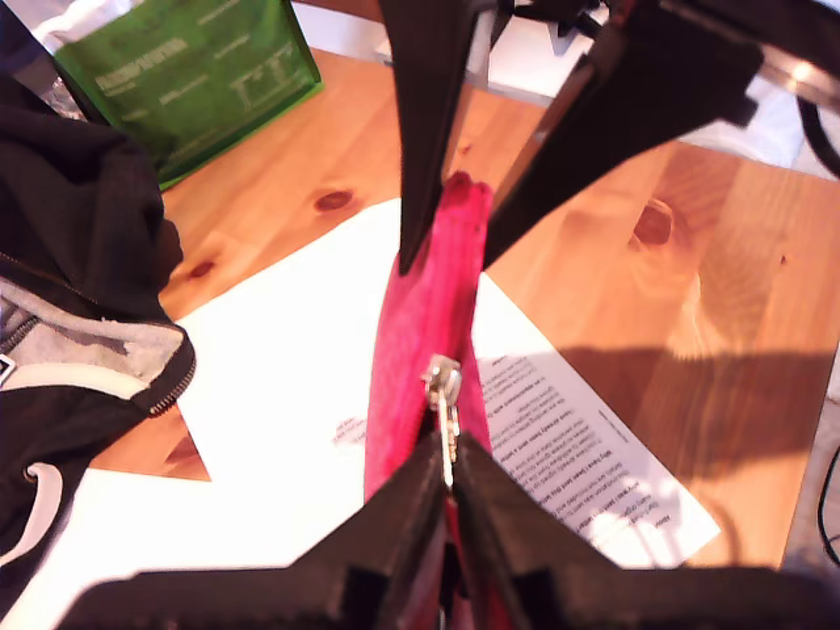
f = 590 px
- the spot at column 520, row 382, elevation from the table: 0.0 cm
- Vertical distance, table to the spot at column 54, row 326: 2.1 cm
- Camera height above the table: 32.3 cm
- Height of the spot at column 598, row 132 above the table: 23.4 cm
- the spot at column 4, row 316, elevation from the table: 3.4 cm
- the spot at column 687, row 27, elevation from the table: 24.9 cm
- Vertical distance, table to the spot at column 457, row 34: 25.3 cm
